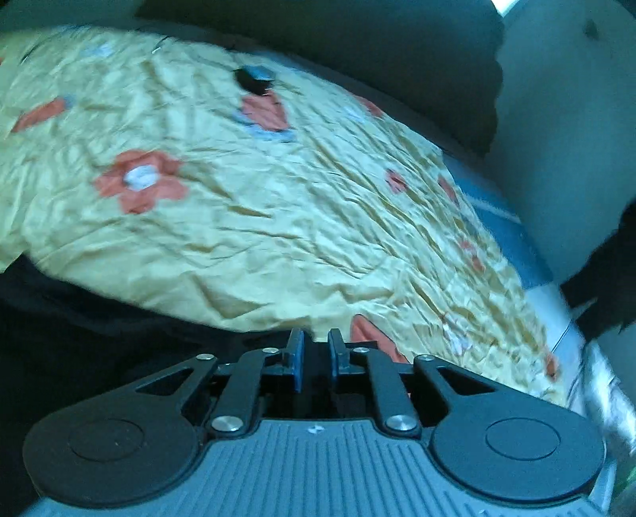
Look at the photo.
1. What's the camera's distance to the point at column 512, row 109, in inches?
It's about 58.7 in away.
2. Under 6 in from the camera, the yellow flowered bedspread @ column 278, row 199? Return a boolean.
false
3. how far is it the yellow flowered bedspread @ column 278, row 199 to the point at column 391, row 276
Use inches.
About 6.4 in apart.
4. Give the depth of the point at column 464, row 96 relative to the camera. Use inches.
About 50.5 in.
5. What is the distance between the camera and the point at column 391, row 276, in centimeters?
I'd estimate 35.4 cm.
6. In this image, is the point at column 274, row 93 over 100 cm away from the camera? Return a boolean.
false
